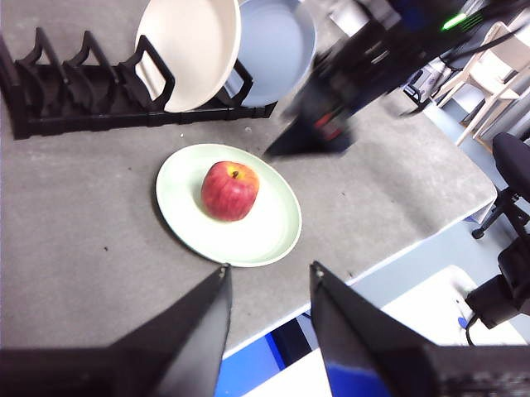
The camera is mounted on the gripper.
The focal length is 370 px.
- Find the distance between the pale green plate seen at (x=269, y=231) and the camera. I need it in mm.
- The pale green plate seen at (x=269, y=231) sits about 507 mm away.
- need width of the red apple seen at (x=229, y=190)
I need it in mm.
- 68 mm wide.
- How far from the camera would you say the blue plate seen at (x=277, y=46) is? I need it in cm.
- Somewhere near 63.3 cm.
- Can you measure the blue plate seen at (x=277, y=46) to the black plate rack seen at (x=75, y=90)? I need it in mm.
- Looks like 321 mm.
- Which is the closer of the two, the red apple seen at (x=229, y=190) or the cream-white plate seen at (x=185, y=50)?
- The closer one is the red apple.
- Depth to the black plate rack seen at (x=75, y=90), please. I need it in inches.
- 19.7 in.
